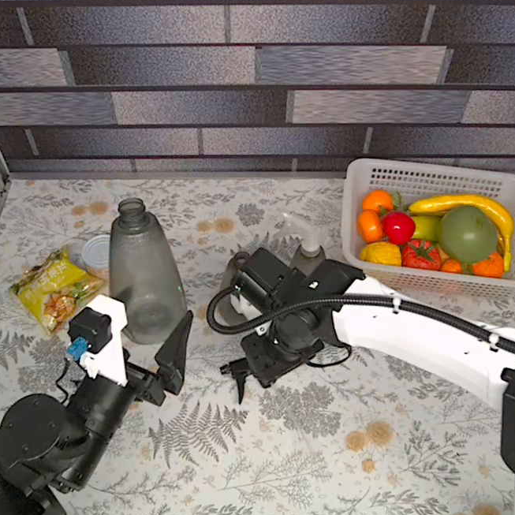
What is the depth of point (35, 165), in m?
1.26
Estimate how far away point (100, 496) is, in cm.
82.9
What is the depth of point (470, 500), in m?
0.82
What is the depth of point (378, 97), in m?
1.13
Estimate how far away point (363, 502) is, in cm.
82.4
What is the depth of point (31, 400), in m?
0.50
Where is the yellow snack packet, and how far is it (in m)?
(52, 289), 1.005 m
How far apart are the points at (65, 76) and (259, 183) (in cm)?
44.1
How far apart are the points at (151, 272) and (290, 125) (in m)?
0.41
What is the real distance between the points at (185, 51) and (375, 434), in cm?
73.4
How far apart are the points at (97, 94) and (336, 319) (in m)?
0.74
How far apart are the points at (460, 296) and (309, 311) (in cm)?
53.3
